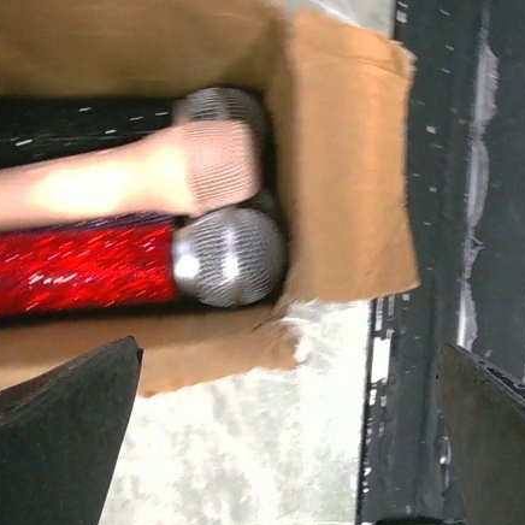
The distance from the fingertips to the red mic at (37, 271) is 162 mm.
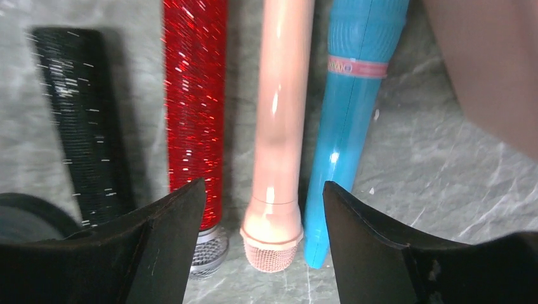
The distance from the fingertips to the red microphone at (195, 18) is 103 mm.
